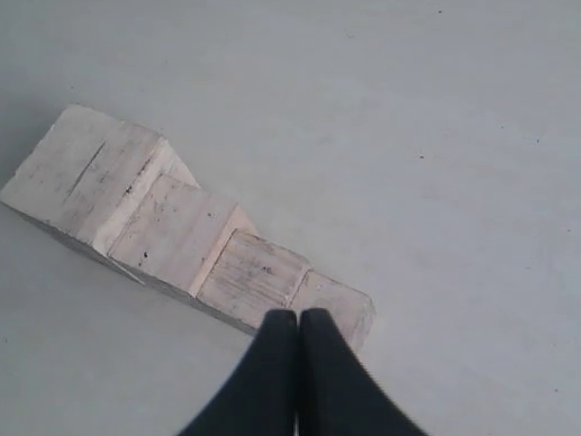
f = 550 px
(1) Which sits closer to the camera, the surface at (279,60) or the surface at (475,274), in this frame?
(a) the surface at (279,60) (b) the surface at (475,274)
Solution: b
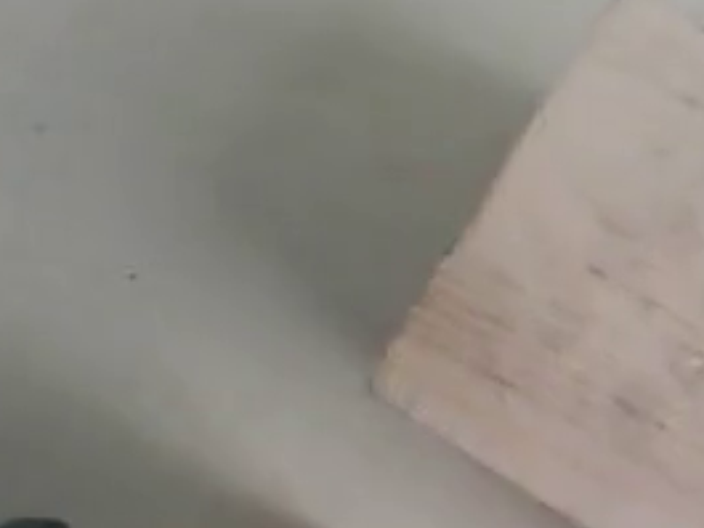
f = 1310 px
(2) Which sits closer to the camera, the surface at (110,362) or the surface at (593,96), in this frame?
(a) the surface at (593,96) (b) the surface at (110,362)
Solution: a
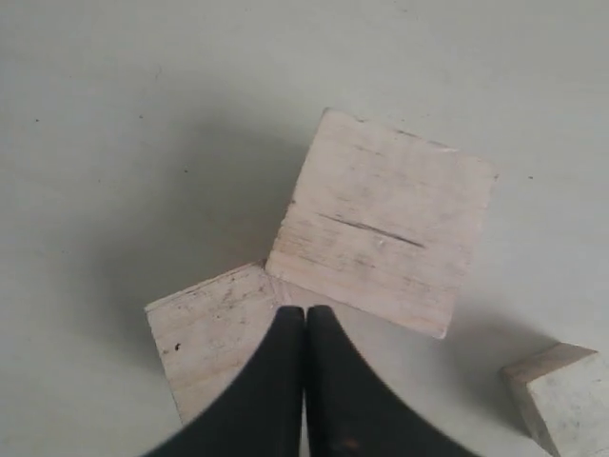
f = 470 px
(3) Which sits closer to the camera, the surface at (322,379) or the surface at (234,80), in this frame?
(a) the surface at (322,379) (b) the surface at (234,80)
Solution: a
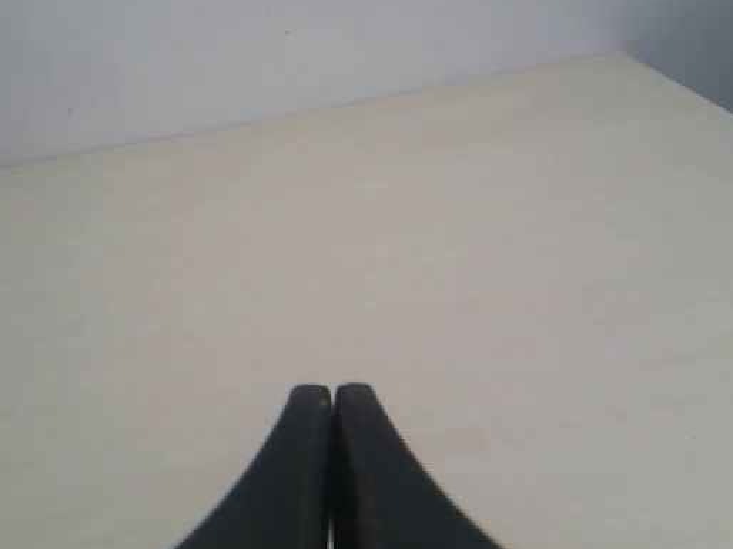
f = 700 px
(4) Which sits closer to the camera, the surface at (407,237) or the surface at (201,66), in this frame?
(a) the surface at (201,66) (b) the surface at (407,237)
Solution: b
